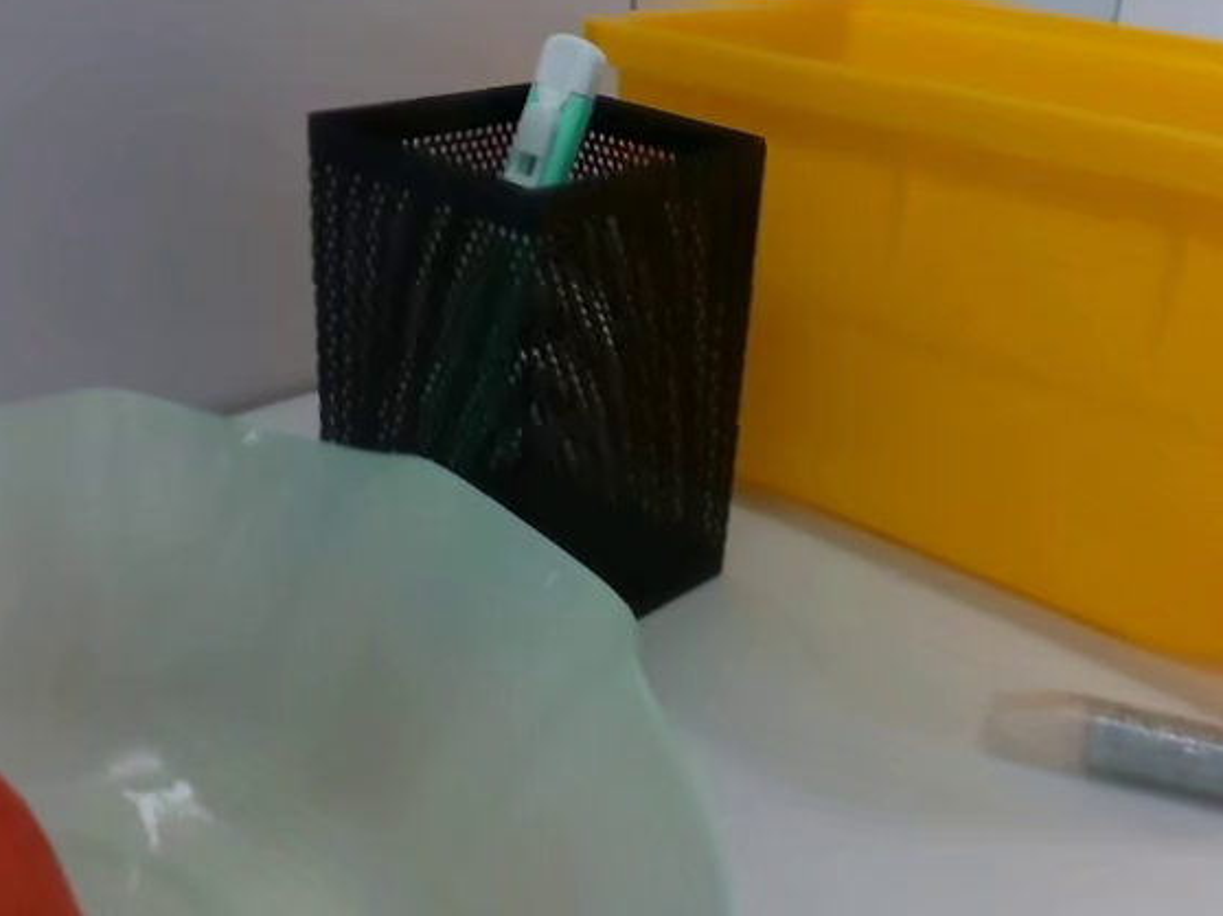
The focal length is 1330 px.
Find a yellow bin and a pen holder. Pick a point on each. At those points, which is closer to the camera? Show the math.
Yellow bin: pixel (1022, 259), depth: about 29.6 cm
Pen holder: pixel (562, 347), depth: about 26.4 cm
Compare the depths: 26.4 < 29.6
Closer to the camera: pen holder
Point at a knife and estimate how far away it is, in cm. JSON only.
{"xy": [1175, 752], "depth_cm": 26.6}
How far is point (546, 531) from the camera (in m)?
0.28
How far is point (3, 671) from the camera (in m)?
0.25
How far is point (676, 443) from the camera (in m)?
0.30
